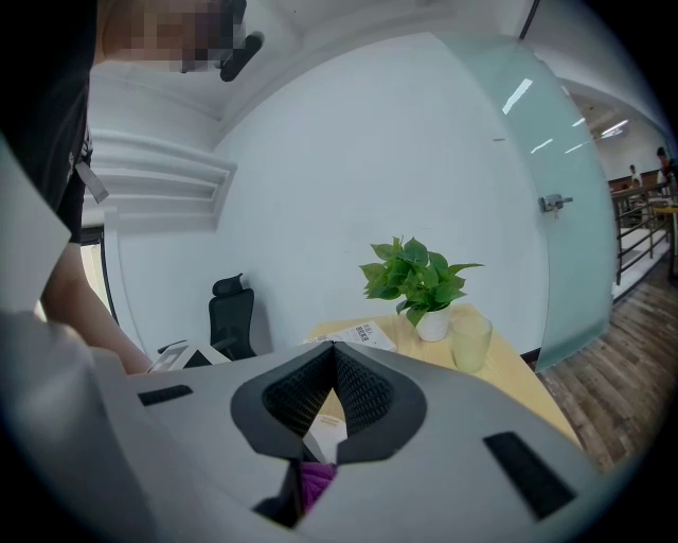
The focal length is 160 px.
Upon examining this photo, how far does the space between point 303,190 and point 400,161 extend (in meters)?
0.601

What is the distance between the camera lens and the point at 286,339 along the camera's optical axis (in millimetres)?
1231

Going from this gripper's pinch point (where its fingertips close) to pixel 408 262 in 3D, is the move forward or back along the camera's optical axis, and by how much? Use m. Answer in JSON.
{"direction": "forward", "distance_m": 0.220}

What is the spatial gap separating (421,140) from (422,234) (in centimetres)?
51.0

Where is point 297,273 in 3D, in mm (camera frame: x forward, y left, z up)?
(1071, 282, -42)

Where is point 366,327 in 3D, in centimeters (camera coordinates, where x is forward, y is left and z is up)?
(52.5, -9.5, -20.7)

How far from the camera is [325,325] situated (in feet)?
2.086

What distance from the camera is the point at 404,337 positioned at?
42.1 centimetres

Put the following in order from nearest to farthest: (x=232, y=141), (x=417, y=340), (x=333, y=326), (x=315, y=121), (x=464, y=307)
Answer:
(x=417, y=340) → (x=464, y=307) → (x=333, y=326) → (x=315, y=121) → (x=232, y=141)

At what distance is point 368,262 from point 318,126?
93.3cm

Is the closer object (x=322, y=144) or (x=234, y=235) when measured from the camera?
(x=322, y=144)

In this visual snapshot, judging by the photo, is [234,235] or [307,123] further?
[234,235]

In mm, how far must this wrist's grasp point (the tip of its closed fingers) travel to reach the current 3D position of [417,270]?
310

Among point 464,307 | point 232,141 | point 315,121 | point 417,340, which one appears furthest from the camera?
point 232,141

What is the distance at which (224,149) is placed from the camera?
121.6 centimetres

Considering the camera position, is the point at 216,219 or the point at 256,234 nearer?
the point at 256,234

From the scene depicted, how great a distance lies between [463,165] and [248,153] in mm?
1552

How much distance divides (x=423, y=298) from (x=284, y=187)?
42.01 inches

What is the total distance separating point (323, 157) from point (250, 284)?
1.150 metres

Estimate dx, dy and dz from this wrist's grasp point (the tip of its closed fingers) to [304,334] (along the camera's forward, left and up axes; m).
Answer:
(1.032, 0.248, -0.457)

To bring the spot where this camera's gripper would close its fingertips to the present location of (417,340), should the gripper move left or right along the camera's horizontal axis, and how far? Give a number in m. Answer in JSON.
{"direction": "right", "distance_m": 0.223}

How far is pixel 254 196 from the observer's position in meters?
1.120

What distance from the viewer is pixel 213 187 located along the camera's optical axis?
1.314m

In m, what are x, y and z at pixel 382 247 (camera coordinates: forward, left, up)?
(0.382, -0.109, 0.047)

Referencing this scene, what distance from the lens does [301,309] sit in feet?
3.641

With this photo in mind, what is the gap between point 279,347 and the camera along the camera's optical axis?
1290mm

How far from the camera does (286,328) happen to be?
1.206 metres
